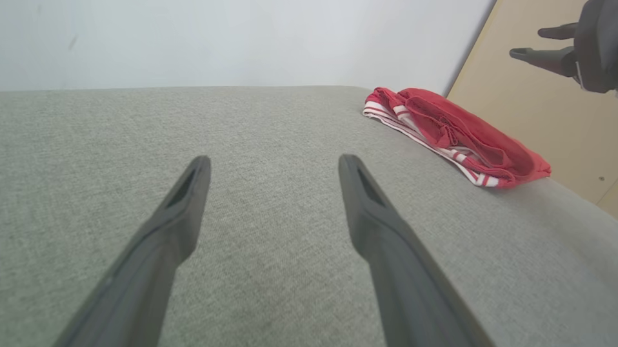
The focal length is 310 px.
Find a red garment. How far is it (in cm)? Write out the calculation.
Pixel: (490, 156)
Edges: (374, 89), (528, 181)
Size in pixels = √((528 − 374)² + (181 − 89)²) = 179 px
Real size ≈ 18.2 cm
Distance from the camera = focal length × real size ÷ size in pixels = 310 × 18.2 ÷ 179 = 31.5 cm
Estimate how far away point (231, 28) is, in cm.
51.7
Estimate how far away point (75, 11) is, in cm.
37.0
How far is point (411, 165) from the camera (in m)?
0.279
